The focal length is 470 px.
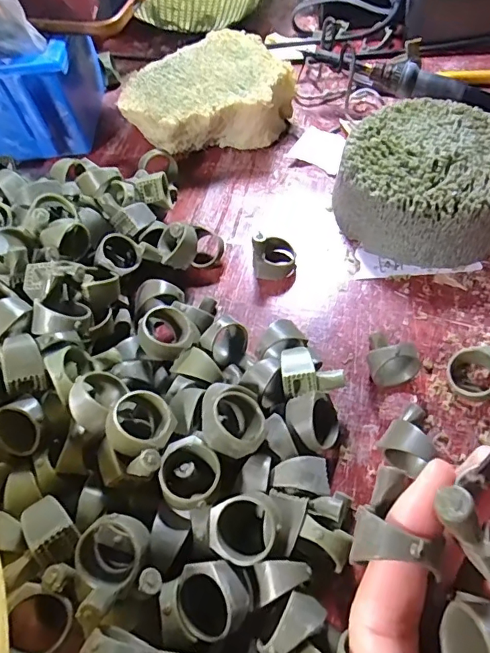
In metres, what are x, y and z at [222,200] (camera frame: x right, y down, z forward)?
(-0.015, -0.086, 0.319)

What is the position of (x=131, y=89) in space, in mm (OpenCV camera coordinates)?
(-80, -168, 330)

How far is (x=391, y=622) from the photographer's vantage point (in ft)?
0.390

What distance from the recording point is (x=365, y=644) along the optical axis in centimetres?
11.9

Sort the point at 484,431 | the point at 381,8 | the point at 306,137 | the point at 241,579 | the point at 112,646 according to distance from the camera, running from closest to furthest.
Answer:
the point at 112,646
the point at 241,579
the point at 484,431
the point at 306,137
the point at 381,8

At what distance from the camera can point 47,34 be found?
11.88 inches

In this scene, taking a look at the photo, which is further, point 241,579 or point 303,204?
point 303,204

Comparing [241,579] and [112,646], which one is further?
[241,579]

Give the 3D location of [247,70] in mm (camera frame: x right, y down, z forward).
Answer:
(2, -180, 322)

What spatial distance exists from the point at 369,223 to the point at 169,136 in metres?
0.151

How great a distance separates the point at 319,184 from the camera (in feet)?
1.041

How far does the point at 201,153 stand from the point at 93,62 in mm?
129

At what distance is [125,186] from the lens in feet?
0.922

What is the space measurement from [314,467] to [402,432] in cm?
4.0

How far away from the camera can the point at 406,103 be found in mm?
280

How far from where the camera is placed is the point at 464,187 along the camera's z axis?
0.790 feet

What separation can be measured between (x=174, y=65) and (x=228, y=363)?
0.236 meters

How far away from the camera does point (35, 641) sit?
191 mm

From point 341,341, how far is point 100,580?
151mm

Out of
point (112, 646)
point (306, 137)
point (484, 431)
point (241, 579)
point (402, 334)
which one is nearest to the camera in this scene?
point (112, 646)

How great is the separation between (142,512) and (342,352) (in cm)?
12.2

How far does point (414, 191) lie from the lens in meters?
0.244

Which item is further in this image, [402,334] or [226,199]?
[226,199]
